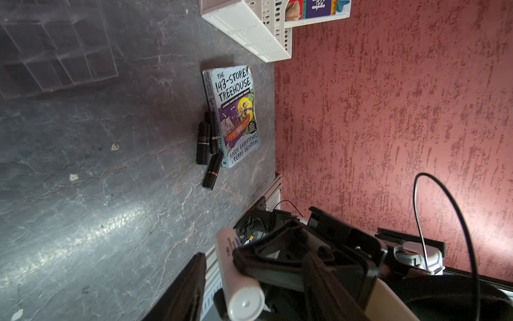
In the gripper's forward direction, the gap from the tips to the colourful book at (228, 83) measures 13.6 inches.
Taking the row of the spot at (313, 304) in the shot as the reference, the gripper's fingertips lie above it.
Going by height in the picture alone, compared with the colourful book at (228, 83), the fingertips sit lower.
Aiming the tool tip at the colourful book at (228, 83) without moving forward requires 2.1 inches left and 2.0 inches up.
